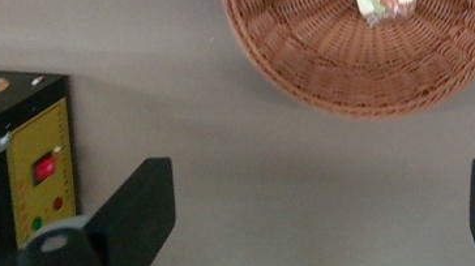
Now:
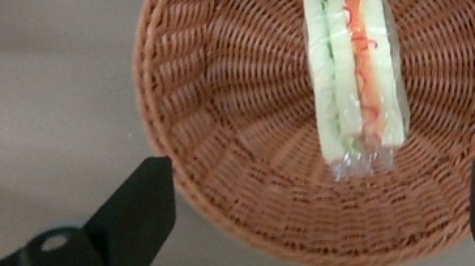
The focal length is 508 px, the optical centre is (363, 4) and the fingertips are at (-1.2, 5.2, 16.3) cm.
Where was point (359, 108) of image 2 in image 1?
out of view
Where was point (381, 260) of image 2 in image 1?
[405, 108]
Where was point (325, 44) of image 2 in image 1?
out of view
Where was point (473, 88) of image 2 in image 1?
out of view
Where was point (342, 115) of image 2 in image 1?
out of view
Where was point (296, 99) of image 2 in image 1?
out of view
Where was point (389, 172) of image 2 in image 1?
[406, 51]
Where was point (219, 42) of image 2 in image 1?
out of view
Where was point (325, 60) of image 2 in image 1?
out of view
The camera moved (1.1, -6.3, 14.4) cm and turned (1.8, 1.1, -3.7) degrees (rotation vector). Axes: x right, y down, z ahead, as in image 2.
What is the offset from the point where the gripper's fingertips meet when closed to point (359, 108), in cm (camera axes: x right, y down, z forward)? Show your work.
Match in image 1: out of view, so can't triangulate
Depth: about 28.1 cm
Right of the camera = (x - centre x) * depth / focal length = (359 - 363) * 28.1 / 508 = -0.2 cm
Down from the camera = (y - centre y) * depth / focal length = (108 - 4) * 28.1 / 508 = 5.8 cm
From the fingertips = (right, down, depth) - fingertips = (-0.2, 5.8, 28.1) - (-1.2, 5.2, 16.3) = (1.0, 0.6, 11.8) cm
If I closed now, would that point be between the fingertips? no
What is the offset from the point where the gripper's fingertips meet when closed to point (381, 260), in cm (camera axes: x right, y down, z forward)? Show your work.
Match in image 1: (405, 108)
Lens distortion: small
Corrected for the turn = (405, 108) rotated by (-1.8, -1.1, 3.7) degrees = (388, 127)
Shift in y = 127 - 260 = -133 px
Pixels from centre = 127 - 4 = 123 px
Depth = (focal length * move down - pixels from centre * move ahead) / shift = (508 * (-6.3) - 123 * 14.4) / (-133) = (-3200.4 - 1771.2) / (-133) = -4971.6 / (-133) = 37.4 cm
Right of the camera: about 1.3 cm
Down from the camera: about 19.0 cm
From the fingertips = (right, down, depth) - fingertips = (1.3, 19.0, 37.4) - (-1.2, 5.2, 16.3) = (2.5, 13.8, 21.1) cm
If I closed now, would that point be between the fingertips? no
